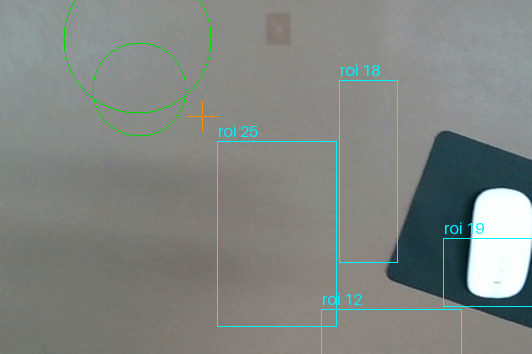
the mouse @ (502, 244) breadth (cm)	6.0
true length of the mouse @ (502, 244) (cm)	10.9
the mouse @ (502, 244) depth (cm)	51.0
